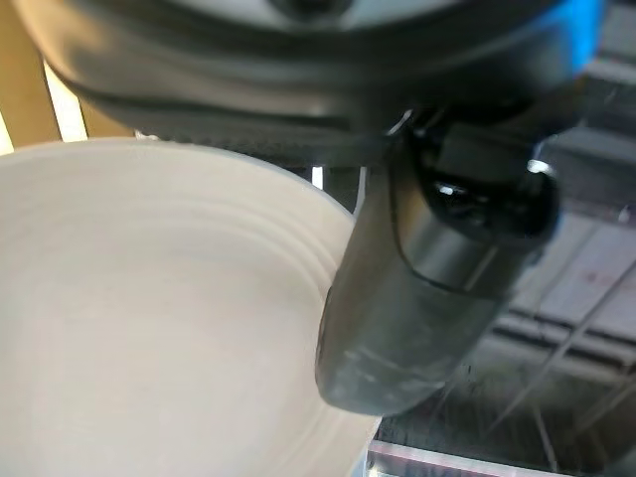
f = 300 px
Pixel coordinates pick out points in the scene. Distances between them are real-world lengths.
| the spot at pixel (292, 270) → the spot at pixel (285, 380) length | 2.2 in. |
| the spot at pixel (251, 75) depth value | 1.9 in. |
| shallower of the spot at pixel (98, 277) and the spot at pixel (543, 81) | The spot at pixel (543, 81). |
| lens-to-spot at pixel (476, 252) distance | 1.9 in. |
